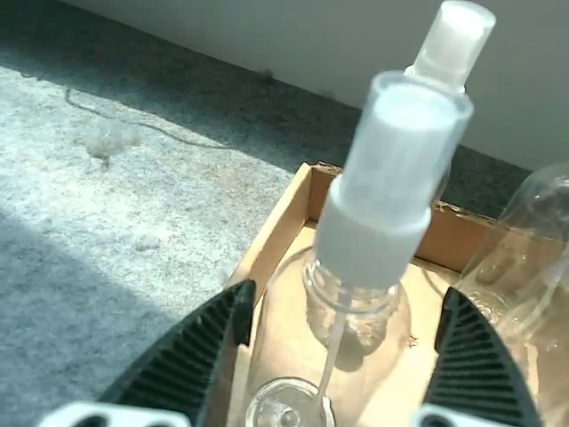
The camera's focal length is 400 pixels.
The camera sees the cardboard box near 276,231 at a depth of 0.195 meters.
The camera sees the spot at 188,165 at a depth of 0.275 meters.
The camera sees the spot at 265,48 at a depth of 0.368 meters.
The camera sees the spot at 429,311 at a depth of 0.214 meters.
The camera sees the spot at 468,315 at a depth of 0.108 meters.
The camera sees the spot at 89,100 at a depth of 0.317 meters.
